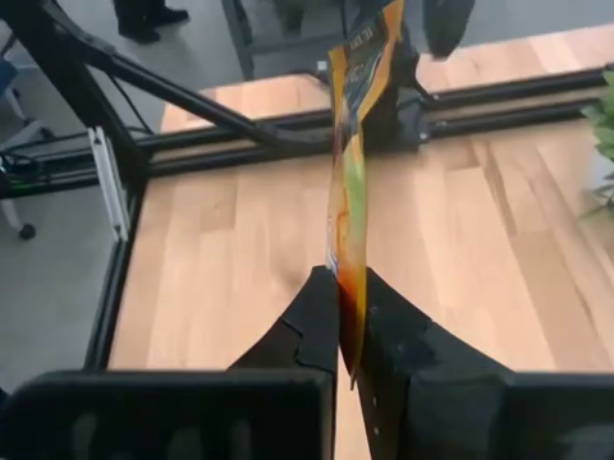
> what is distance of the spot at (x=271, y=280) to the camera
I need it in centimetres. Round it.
Roughly 50 centimetres.
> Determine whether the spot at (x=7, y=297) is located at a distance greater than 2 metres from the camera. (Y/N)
N
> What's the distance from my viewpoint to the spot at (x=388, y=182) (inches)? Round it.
It's roughly 22 inches from the lens.
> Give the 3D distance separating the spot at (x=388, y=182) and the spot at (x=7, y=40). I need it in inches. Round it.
Looks like 117 inches.
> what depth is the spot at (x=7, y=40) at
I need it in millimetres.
The depth is 2506 millimetres.
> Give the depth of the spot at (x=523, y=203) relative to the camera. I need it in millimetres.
The camera is 504 millimetres from the spot at (x=523, y=203).
